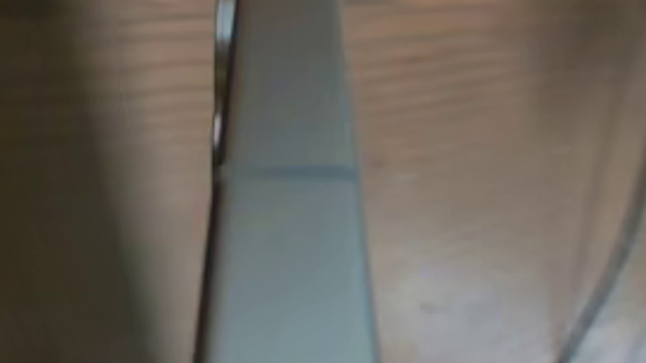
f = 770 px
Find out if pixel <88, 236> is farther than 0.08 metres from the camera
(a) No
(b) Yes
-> b
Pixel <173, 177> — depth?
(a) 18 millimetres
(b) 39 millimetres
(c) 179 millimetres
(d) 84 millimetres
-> c
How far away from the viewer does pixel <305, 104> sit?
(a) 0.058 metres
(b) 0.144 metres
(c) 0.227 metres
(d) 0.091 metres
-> d
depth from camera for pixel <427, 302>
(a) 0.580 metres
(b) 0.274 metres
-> b
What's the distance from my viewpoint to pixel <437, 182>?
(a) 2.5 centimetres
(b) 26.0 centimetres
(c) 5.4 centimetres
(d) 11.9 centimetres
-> b
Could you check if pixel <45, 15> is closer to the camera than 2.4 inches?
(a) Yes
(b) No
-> b
